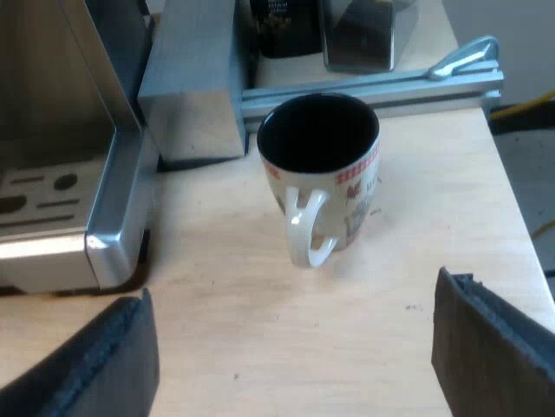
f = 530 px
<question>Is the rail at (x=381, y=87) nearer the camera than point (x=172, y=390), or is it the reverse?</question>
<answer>point (x=172, y=390)</answer>
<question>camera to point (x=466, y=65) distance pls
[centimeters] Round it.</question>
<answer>49 cm</answer>
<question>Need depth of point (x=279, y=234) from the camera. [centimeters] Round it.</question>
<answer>43 cm</answer>
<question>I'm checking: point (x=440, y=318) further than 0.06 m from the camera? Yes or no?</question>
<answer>yes</answer>
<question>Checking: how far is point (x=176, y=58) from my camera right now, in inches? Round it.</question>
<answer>19 in</answer>
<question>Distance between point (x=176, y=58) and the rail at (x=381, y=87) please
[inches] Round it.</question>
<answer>8 in</answer>
